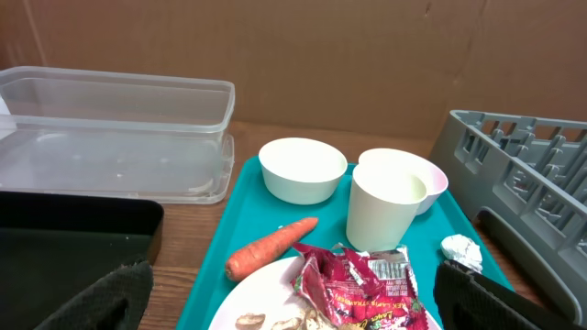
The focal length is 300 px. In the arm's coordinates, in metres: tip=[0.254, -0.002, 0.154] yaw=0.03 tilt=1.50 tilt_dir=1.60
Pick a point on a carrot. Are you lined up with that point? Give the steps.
Carrot: at (255, 256)
Where the gripper would land if lowered straight down: below the image
Gap right in the image ~ -0.019 m
Gap up in the image ~ 0.128 m
Image right, in the arm's axes = (cos(yaw), sin(yaw)) = (cos(0.03), sin(0.03)) = (1.000, 0.030)
Image up, in the arm's axes = (-sin(yaw), cos(yaw)) = (-0.030, 1.000)
Move = gap right * image right + gap up * image up = -0.019 * (1.000, 0.030) + 0.128 * (-0.030, 1.000) = (-0.023, 0.127) m
Goal = tip + move = (0.254, -0.002) + (-0.023, 0.127) = (0.231, 0.125) m
Length of the move = sqrt((-0.023)**2 + 0.127**2) = 0.129 m
Lined up (within 0.02 m)? 0.129 >= 0.02, so no
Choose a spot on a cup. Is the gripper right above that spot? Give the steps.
Cup: at (394, 187)
Where the gripper would land if lowered straight down: below the image
Gap right in the image ~ 0.124 m
Gap up in the image ~ 0.211 m
Image right, in the arm's axes = (cos(yaw), sin(yaw)) = (cos(0.03), sin(0.03)) = (1.000, 0.030)
Image up, in the arm's axes = (-sin(yaw), cos(yaw)) = (-0.030, 1.000)
Move = gap right * image right + gap up * image up = 0.124 * (1.000, 0.030) + 0.211 * (-0.030, 1.000) = (0.118, 0.215) m
Goal = tip + move = (0.254, -0.002) + (0.118, 0.215) = (0.372, 0.213) m
Length of the move = sqrt(0.118**2 + 0.215**2) = 0.245 m
Lined up (within 0.02 m)? 0.245 >= 0.02, so no
